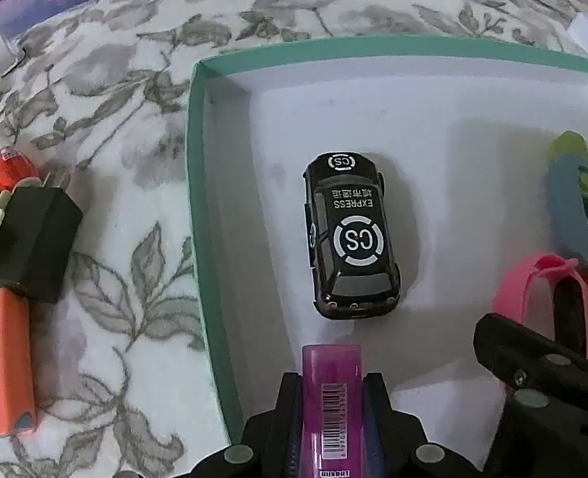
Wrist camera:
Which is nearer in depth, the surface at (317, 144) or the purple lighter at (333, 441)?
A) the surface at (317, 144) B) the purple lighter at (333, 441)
B)

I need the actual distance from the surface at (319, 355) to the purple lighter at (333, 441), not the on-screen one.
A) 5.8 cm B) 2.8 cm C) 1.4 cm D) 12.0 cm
B)

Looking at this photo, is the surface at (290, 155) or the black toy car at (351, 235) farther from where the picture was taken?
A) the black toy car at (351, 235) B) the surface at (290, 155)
B)

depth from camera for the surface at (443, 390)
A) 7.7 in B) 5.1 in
B)

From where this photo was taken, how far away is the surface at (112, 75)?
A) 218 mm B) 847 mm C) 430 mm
A)

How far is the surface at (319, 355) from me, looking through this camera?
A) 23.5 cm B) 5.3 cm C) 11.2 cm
C)

